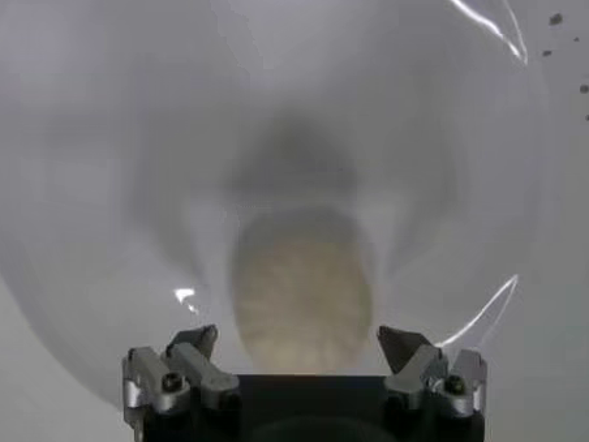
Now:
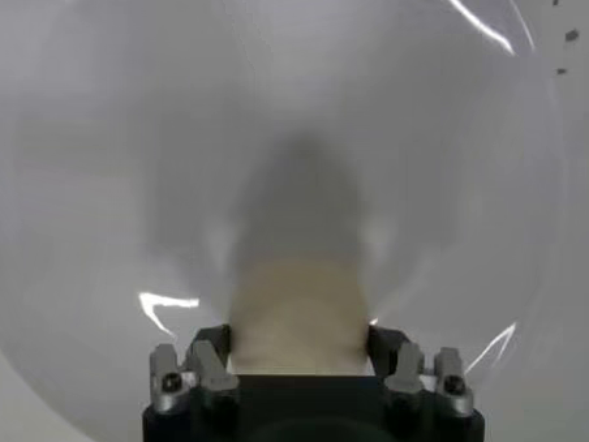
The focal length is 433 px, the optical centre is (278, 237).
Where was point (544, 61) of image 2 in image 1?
[529, 44]
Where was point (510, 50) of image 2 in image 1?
[498, 34]
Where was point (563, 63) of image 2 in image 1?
[548, 45]
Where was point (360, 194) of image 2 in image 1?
[361, 175]
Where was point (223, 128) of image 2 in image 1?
[230, 116]
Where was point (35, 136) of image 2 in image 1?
[55, 129]
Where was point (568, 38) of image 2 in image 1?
[553, 22]
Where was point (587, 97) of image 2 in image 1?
[571, 76]
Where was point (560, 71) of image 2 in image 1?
[546, 52]
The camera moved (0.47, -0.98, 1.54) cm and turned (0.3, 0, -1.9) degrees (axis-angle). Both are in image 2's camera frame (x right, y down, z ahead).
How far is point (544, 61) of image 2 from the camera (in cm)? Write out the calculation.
Match in image 1: (529, 44)
Lens distortion: small
Without the rotation = (529, 44) rotated by (-0.3, 0, 1.9) degrees = (535, 55)
Parallax in x = 535 − 544 = -9 px, too small to triangulate
Estimated depth ≈ 24.5 cm
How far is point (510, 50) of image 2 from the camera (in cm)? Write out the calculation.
Match in image 1: (498, 34)
Lens distortion: small
Without the rotation = (498, 34) rotated by (-0.3, 0, 1.9) degrees = (504, 44)
Parallax in x = 504 − 510 = -6 px, too small to triangulate
Estimated depth ≈ 23.2 cm
